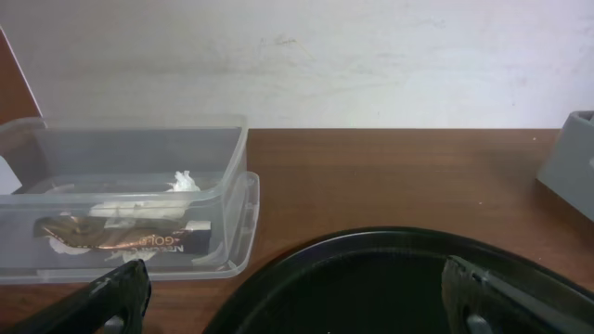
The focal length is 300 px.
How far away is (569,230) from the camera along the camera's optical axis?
35.7 centimetres

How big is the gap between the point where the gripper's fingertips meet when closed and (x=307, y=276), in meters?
0.216

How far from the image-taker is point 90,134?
420mm

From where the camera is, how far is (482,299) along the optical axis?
0.075 metres

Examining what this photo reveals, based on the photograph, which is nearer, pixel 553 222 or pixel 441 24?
pixel 553 222

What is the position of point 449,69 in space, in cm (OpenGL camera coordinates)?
(28.4, 18.6, -56.2)

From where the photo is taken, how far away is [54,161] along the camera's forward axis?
441mm

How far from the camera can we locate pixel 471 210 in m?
0.392

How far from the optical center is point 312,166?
494 mm

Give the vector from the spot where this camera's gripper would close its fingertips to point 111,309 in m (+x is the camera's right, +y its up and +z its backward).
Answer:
(-0.047, -0.002, 0.019)

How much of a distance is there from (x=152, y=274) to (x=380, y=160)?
1.230ft

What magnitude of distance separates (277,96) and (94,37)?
1.166ft

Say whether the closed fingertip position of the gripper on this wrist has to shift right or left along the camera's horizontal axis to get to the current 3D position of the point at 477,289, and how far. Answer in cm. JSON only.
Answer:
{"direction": "right", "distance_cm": 4.7}

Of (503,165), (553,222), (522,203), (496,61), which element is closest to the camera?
(553,222)

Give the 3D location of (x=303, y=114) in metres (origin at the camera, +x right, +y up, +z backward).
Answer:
(0.012, 0.108, -0.614)

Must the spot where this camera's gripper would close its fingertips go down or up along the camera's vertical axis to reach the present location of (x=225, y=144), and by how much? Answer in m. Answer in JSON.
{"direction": "up", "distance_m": 0.067}

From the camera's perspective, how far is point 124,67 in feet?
1.894

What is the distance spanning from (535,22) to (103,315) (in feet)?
2.312

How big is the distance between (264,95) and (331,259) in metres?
0.382

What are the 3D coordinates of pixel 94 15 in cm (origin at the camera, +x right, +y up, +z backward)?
(-36.5, 27.3, -53.4)

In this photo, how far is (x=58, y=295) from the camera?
0.285m

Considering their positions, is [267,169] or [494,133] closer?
[267,169]

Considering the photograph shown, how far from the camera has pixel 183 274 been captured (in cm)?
29.8

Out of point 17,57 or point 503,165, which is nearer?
point 503,165

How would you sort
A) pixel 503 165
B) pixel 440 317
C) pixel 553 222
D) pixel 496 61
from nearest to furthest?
1. pixel 440 317
2. pixel 553 222
3. pixel 503 165
4. pixel 496 61

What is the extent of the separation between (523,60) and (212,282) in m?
0.644

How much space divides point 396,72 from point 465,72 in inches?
5.09
